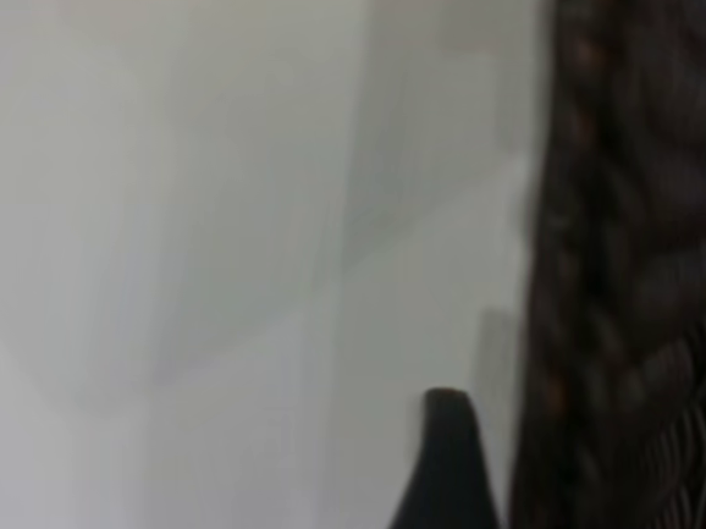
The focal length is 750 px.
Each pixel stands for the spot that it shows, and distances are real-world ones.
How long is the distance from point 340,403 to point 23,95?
0.592 feet

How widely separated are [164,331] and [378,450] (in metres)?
0.094

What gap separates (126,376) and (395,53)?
0.526ft

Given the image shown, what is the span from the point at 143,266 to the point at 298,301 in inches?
2.62

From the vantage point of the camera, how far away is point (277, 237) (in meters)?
0.270

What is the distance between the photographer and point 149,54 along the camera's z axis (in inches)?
11.28

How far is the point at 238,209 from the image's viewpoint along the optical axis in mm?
275

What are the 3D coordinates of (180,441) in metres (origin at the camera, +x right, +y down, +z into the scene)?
(-0.066, 0.068, 0.287)

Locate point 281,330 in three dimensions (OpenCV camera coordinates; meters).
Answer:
(-0.026, 0.024, 0.270)

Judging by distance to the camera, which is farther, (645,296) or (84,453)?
(84,453)

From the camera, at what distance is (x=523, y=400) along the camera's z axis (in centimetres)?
24.1

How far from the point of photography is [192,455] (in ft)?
0.935

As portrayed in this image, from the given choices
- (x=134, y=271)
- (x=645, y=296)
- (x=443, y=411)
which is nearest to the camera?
(x=443, y=411)

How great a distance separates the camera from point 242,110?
0.896ft

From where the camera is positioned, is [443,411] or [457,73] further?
[457,73]

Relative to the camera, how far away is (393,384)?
0.839ft

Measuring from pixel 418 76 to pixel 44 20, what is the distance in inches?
6.25

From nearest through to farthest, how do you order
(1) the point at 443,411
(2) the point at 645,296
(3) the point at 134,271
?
(1) the point at 443,411 → (2) the point at 645,296 → (3) the point at 134,271

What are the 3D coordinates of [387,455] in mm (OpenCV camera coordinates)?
(12, 66, 257)

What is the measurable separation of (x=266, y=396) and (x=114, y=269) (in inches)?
3.17

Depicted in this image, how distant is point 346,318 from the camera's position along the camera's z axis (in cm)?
26.1

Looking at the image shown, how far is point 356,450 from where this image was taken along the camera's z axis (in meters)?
0.262
